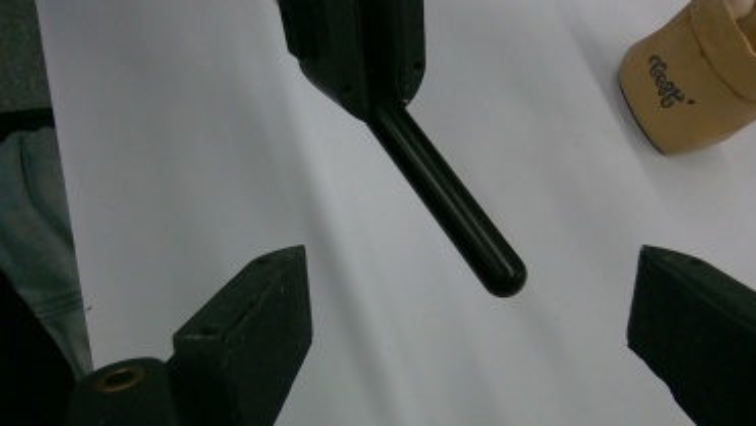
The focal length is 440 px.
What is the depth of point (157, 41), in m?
0.22
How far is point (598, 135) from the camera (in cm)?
27.4
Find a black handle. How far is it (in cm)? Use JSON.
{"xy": [496, 263], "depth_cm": 11.4}
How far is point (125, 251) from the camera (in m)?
0.18
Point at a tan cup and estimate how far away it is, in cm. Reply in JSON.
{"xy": [699, 86], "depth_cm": 24.0}
